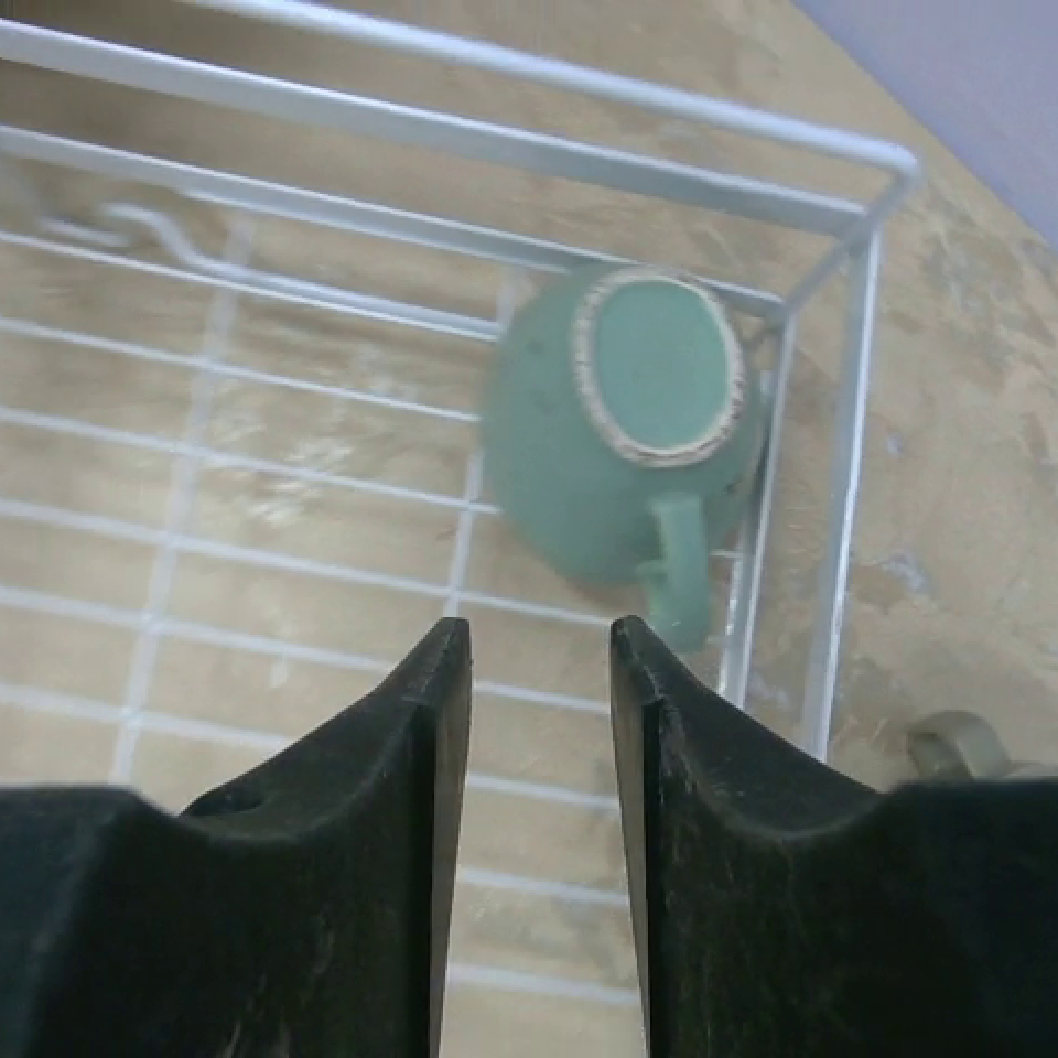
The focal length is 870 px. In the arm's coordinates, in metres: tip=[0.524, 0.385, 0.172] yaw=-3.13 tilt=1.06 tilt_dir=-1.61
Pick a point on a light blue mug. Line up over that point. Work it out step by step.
Light blue mug: pixel (622, 402)
Going straight down, the gripper lands at: (500, 659)
Gap right in the image ≈ 0.024 m
Gap up in the image ≈ 0.057 m
Image right, in the arm's axes = (cos(yaw), sin(yaw)) = (cos(-3.13), sin(-3.13)) = (-1.000, -0.012)
Image up, in the arm's axes = (-sin(yaw), cos(yaw)) = (0.012, -1.000)
Move = gap right × image right + gap up × image up = 0.024 × (-1.000, -0.012) + 0.057 × (0.012, -1.000) = (-0.023, -0.057) m
Goal = tip + move = (0.524, 0.385) + (-0.023, -0.057) = (0.501, 0.328) m
Distance to move = √((-0.023)² + (-0.057)²) = 0.061 m
Already lined up (within 0.02 m)? 0.061 ≥ 0.02, so no
